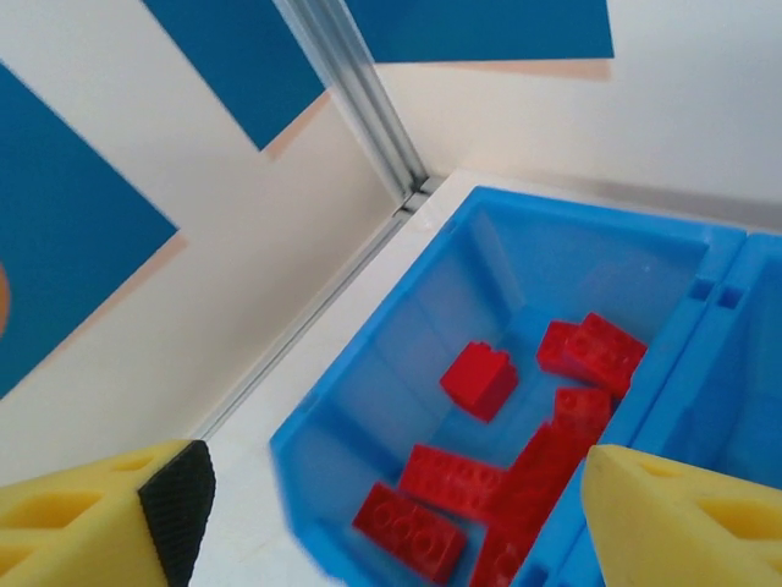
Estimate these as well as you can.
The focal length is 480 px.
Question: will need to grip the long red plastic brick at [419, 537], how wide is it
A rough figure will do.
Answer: 32 mm

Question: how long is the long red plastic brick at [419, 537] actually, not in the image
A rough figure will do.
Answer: 66 mm

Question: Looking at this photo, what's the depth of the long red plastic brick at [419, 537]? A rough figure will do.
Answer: 276 mm

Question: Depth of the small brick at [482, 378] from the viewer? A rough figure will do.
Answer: 314 mm

